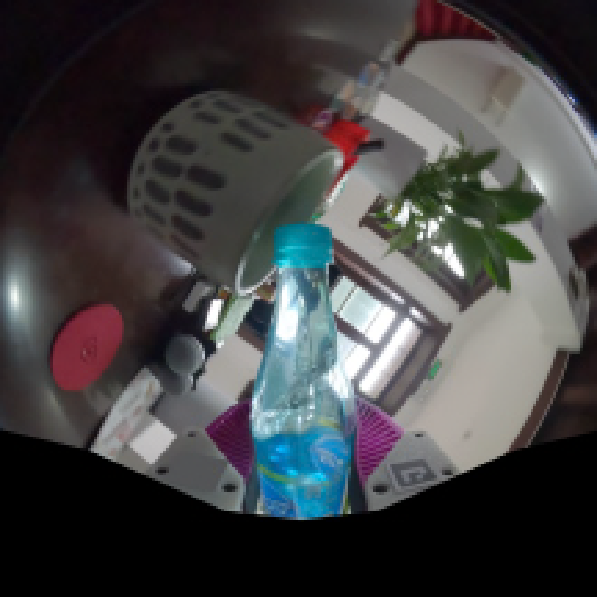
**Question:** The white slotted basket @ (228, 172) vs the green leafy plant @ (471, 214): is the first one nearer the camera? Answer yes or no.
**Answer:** Yes.

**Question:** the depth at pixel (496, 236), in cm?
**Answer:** Around 41.2 centimeters.

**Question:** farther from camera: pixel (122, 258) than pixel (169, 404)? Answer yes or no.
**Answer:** No.

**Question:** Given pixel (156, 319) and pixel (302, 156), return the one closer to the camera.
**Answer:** Pixel (302, 156).

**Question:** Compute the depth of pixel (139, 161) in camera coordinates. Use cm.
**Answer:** Around 7.6 centimeters.

